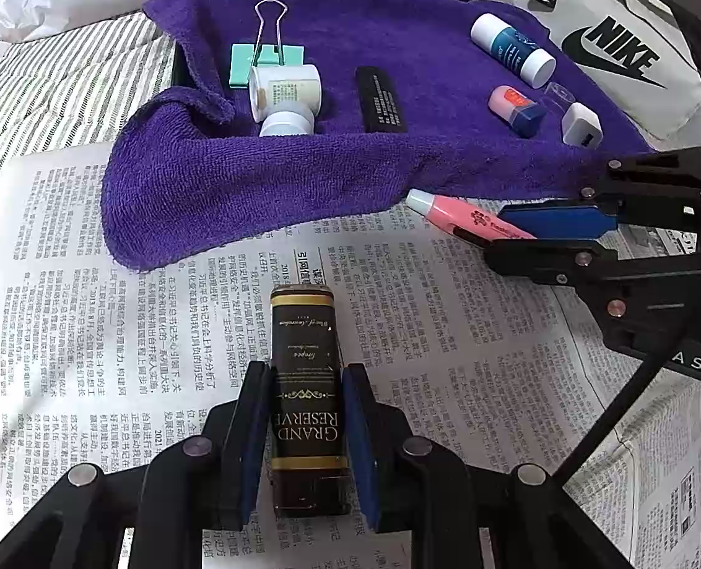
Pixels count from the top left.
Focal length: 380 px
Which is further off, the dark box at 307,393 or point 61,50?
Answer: Point 61,50
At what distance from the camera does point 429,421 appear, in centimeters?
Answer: 12.8 centimeters
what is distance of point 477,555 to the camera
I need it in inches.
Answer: 2.0 inches
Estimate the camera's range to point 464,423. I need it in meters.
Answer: 0.129 meters
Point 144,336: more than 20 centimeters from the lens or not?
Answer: No
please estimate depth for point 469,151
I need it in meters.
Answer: 0.151 meters
